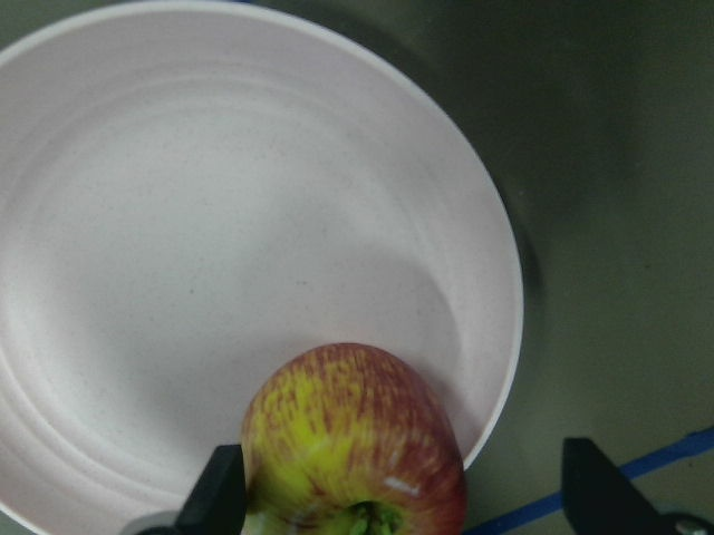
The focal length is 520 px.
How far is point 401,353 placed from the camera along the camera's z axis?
0.639ft

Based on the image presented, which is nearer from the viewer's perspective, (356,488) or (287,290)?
(356,488)

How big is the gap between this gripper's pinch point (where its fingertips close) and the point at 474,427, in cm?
3.7

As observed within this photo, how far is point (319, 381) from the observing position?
0.148 m

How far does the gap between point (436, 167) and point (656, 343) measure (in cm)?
12.4

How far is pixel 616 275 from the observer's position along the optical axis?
0.197m

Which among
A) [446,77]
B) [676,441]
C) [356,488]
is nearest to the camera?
[356,488]

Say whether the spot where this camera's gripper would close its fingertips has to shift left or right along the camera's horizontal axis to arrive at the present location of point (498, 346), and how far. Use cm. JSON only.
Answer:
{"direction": "right", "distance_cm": 3.5}

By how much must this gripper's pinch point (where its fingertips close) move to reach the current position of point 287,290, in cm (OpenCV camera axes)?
(-3.8, -5.0, 2.4)

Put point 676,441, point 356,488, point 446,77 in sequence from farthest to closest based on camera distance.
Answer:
1. point 676,441
2. point 446,77
3. point 356,488

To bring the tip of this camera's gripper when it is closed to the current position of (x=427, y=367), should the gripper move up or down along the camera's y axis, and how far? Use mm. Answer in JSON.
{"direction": "up", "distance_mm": 21}

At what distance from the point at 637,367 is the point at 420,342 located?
94 mm

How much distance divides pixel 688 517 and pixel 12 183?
19.8 cm

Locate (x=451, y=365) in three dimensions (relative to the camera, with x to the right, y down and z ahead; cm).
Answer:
(3.3, 3.6, 19.0)

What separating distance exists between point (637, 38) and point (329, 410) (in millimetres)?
155

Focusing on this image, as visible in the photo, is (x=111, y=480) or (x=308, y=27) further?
(x=111, y=480)

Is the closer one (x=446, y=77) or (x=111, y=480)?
(x=446, y=77)

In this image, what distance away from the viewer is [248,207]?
17.4 centimetres

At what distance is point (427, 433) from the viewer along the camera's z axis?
0.470 ft

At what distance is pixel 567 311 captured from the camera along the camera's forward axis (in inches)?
7.87

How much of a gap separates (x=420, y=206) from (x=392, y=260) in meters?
0.022

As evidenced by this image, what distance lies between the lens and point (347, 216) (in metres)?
0.177

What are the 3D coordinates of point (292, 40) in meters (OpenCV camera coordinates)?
(-0.019, -0.062, 0.142)

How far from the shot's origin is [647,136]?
18.1 cm

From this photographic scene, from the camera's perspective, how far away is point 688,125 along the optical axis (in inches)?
7.11

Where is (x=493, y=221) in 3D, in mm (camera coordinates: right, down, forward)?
(41, -14, 161)

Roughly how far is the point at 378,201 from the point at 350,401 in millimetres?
69
